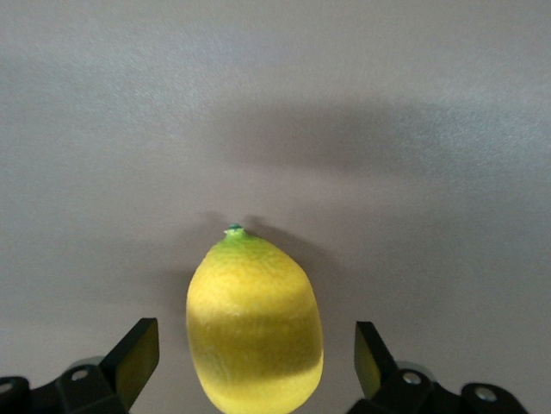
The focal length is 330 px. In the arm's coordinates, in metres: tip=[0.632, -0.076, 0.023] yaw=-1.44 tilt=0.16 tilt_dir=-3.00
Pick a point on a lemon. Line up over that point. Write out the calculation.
Lemon: pixel (251, 306)
Where the gripper would land: (257, 337)
Error right in the picture ≈ 0.001 m
Error up in the picture ≈ 0.029 m
Picture right, in the arm's axes = (cos(yaw), sin(yaw)) = (cos(-1.44), sin(-1.44)) = (0.130, -0.991)
Picture up, in the arm's axes = (-sin(yaw), cos(yaw)) = (0.991, 0.130)
Move = error right × picture right + error up × picture up = 0.001 × (0.130, -0.991) + 0.029 × (0.991, 0.130) = (0.029, 0.003) m
Target = tip + move = (0.632, -0.076) + (0.029, 0.003) = (0.661, -0.073) m
Distance to move = √(0.029² + 0.003²) = 0.029 m
Lined up before moving (within 0.02 m)? 0.029 ≥ 0.02, so no
